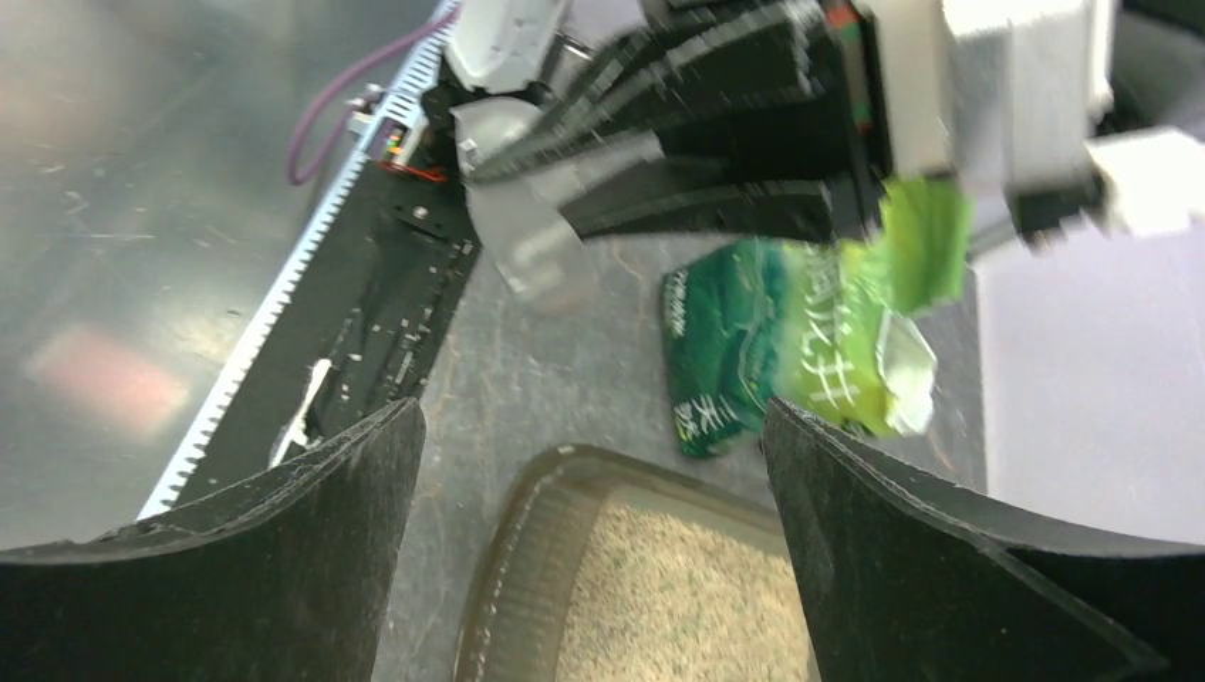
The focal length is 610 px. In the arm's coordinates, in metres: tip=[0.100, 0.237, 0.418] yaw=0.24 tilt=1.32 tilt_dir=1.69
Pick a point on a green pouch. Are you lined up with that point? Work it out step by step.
Green pouch: at (789, 326)
Where the gripper would land if lowered vertically: (387, 548)
Gap right in the image ≈ 0.283 m
Gap up in the image ≈ 0.174 m
Image right, in the arm's axes = (cos(yaw), sin(yaw)) = (cos(0.24), sin(0.24)) = (0.971, 0.238)
Image up, in the arm's axes = (-sin(yaw), cos(yaw)) = (-0.238, 0.971)
Move = gap right × image right + gap up × image up = 0.283 × (0.971, 0.238) + 0.174 × (-0.238, 0.971) = (0.233, 0.236) m
Goal = tip + move = (0.100, 0.237) + (0.233, 0.236) = (0.333, 0.473) m
Distance to move = √(0.233² + 0.236²) = 0.332 m
Lined up (within 0.02 m)? 0.332 ≥ 0.02, so no
